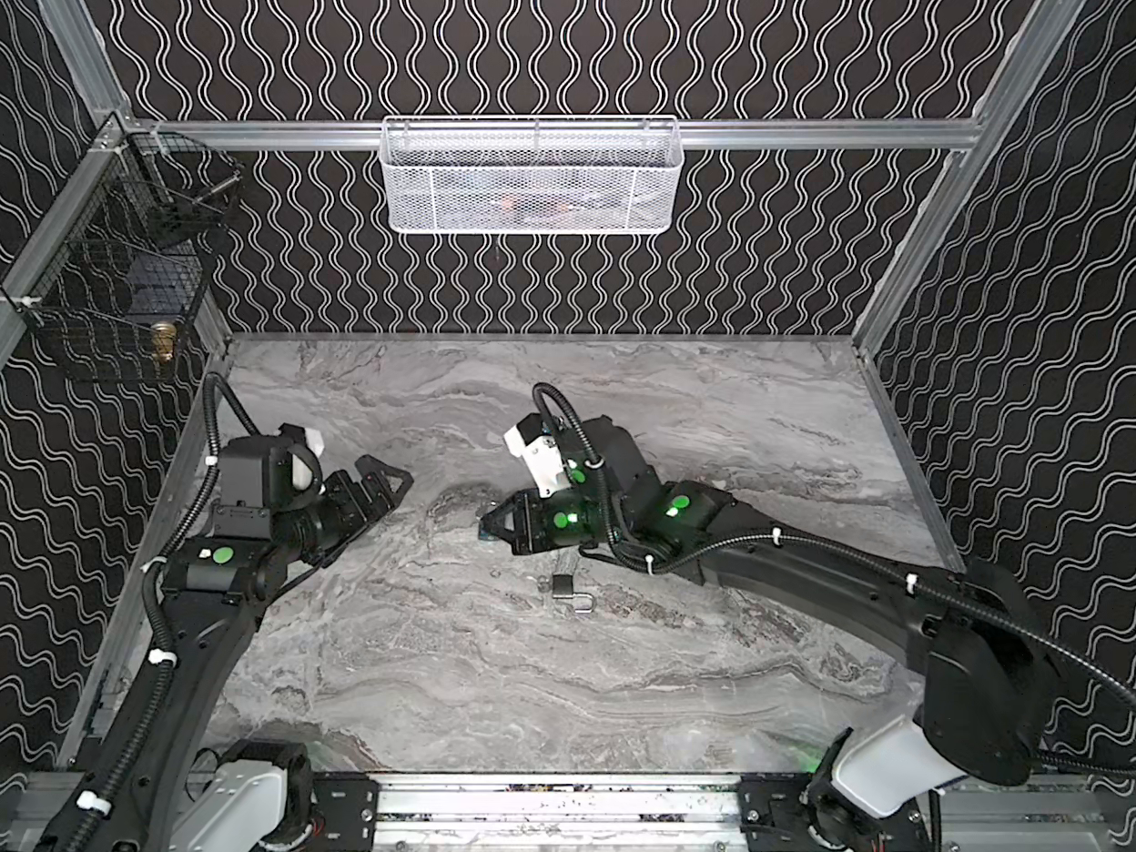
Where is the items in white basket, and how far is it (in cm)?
(507, 203), 97.5 cm
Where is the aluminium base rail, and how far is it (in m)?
(433, 817), 0.769 m
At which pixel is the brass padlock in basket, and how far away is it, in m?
(162, 333), 0.820 m
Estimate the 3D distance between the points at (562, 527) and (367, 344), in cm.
65.6
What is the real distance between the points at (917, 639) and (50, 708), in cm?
91.3
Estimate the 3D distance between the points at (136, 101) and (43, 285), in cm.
34.0
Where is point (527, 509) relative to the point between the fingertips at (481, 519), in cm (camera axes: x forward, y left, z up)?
-9.4, -5.1, 2.5
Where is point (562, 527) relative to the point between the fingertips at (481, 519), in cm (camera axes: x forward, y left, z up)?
-10.0, -8.6, 0.8
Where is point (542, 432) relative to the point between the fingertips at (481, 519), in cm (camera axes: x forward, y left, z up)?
-5.8, -6.7, 10.2
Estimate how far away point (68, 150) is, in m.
0.861
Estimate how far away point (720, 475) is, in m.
1.048
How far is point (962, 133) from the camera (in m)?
0.942
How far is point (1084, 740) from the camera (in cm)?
78.1
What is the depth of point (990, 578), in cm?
46.2
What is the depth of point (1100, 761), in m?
0.763
